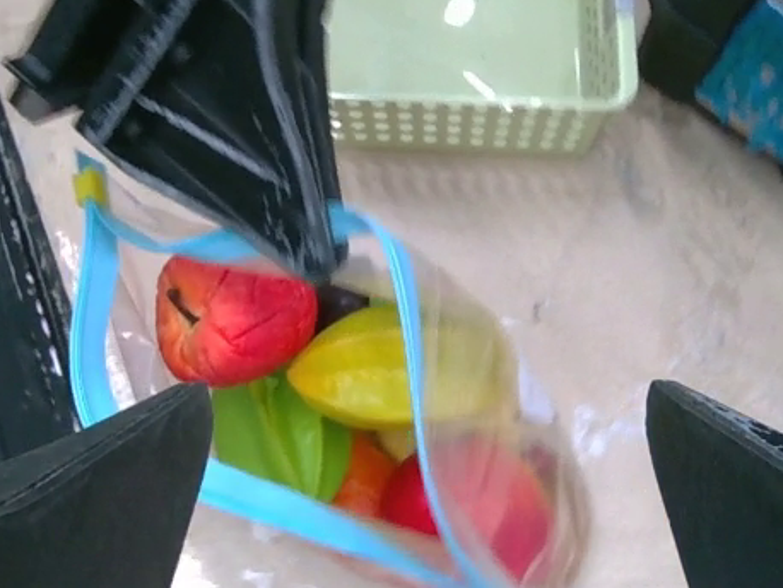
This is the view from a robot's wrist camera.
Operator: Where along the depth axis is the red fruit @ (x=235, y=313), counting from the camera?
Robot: about 29.8 cm
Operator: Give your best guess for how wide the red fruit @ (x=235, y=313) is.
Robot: about 6.3 cm
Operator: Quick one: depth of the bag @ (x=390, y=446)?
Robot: about 34.2 cm
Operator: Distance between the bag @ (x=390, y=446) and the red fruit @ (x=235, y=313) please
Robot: about 10.0 cm
